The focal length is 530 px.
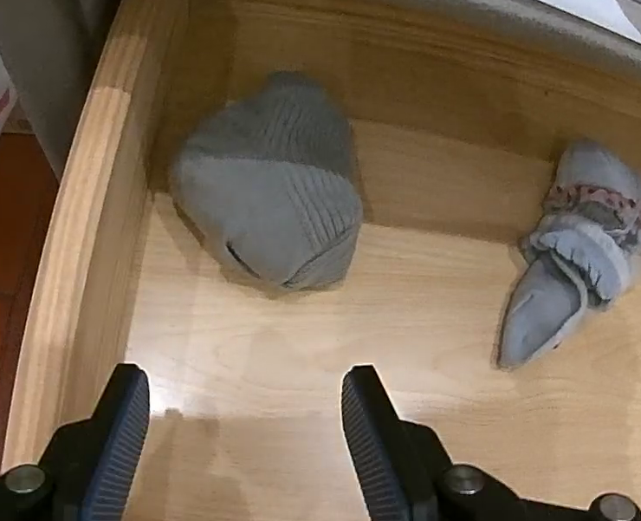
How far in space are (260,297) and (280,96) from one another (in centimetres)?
8.4

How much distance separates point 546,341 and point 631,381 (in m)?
0.080

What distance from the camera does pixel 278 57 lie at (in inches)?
10.18

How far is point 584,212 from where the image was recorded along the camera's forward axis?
0.764ft

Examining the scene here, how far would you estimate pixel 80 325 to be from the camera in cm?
13.8

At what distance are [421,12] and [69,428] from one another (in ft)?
0.400

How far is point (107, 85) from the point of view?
6.18 inches

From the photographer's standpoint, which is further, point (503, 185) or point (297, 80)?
point (503, 185)

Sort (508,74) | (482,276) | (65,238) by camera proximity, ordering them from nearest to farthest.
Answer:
(65,238) < (482,276) < (508,74)

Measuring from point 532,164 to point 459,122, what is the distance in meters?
0.047

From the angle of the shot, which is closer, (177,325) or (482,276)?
(177,325)

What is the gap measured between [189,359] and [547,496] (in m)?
0.180

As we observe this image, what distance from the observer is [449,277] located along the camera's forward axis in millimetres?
242

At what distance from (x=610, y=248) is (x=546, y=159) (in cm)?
7.3

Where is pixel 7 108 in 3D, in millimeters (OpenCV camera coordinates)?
(-157, -76, 228)

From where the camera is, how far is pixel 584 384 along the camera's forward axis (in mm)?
243

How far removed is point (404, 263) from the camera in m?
0.239

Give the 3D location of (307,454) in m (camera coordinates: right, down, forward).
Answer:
(-0.003, 0.078, 0.206)

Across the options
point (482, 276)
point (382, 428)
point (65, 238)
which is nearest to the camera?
point (382, 428)

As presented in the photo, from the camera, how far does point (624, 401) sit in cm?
24.6

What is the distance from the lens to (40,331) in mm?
129

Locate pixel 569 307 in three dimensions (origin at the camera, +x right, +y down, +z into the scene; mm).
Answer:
(112, 22, 220)
